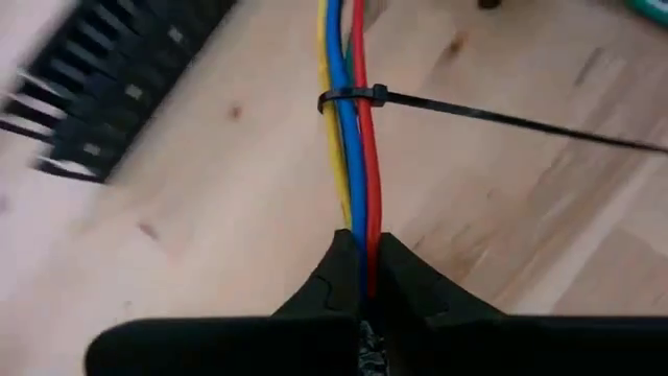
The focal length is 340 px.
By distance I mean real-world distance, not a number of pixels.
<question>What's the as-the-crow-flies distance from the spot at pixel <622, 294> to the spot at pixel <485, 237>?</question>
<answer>77 mm</answer>
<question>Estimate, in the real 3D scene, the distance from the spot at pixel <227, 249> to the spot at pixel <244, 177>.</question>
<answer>49 mm</answer>
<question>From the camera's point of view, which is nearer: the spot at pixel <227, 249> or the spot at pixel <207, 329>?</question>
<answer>the spot at pixel <207, 329></answer>
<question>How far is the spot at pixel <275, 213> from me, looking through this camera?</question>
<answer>220 mm</answer>
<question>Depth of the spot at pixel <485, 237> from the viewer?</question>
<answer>200 mm</answer>
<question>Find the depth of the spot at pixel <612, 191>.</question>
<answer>194 mm</answer>
